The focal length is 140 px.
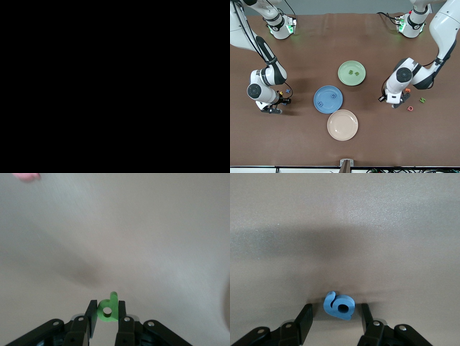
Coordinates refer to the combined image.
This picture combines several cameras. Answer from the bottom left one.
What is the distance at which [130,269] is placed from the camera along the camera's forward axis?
0.220 meters

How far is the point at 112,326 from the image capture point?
23.6cm

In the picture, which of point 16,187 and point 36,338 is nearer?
point 36,338

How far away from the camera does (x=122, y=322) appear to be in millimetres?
114

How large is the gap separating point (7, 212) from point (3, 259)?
70mm

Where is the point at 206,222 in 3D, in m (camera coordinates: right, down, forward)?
(0.137, -0.058, 0.211)

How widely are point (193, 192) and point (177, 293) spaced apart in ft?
0.515

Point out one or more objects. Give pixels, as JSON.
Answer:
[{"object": "small green letter", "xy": [108, 308]}]

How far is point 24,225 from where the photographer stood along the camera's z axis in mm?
205

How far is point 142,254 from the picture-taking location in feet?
0.710

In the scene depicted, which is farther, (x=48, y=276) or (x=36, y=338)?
(x=48, y=276)

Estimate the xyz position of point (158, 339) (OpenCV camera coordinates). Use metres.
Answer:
(0.029, 0.054, 0.096)

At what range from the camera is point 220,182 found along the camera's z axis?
0.202m

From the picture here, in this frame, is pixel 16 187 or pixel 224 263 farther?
pixel 224 263

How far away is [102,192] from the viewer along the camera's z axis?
0.657 ft

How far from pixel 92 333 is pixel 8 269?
0.583 ft

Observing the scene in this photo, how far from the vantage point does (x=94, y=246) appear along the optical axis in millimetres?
213

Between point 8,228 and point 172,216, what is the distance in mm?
245
